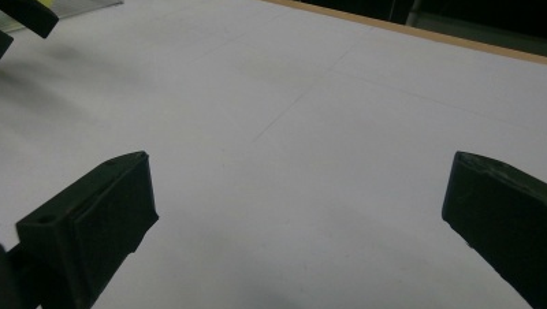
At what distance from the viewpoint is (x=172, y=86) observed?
25.5cm

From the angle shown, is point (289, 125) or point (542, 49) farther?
point (542, 49)

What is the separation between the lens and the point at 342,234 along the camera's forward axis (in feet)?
0.515

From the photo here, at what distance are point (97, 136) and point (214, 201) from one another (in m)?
0.103

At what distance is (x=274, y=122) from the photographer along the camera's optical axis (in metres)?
0.226

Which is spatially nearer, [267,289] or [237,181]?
[267,289]

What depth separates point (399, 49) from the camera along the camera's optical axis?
335 millimetres

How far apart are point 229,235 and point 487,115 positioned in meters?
0.234

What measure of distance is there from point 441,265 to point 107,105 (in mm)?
247

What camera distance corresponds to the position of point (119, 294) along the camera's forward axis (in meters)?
0.129

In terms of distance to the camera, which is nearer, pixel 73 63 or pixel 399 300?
pixel 399 300

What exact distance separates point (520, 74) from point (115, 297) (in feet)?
1.291

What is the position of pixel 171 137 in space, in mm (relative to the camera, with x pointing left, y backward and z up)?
(71, -207, 12)

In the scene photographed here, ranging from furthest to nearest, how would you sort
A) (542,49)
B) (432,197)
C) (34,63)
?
(542,49) > (34,63) > (432,197)

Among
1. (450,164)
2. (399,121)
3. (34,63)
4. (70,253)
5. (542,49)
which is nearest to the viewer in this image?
(70,253)

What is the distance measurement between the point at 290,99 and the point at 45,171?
0.178 meters

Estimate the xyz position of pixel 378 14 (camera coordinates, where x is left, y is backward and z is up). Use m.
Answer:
(-0.520, -1.468, 0.697)

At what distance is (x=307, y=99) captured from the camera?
251mm

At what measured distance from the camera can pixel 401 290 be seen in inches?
5.38

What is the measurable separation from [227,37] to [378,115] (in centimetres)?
19.7

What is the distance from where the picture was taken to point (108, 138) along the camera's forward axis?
0.664ft

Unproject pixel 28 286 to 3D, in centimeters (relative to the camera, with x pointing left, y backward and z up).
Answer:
(4.6, -5.5, -2.5)

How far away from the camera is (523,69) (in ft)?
1.028
